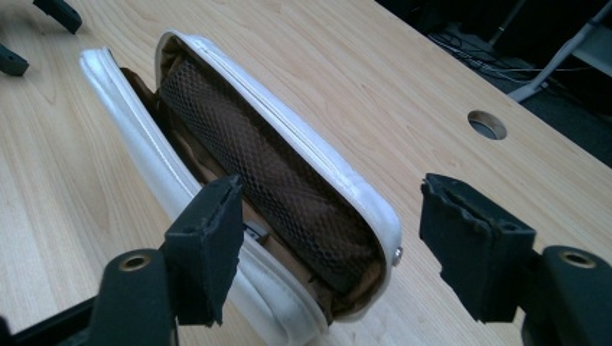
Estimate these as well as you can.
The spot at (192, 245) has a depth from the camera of 7 cm.
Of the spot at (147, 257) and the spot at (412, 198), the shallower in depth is the spot at (147, 257).
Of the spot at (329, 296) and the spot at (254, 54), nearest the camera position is the spot at (329, 296).
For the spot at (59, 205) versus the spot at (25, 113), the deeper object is the spot at (25, 113).
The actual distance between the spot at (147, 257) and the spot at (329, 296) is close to 13 cm.
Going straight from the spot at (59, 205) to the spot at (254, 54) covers 25 cm.
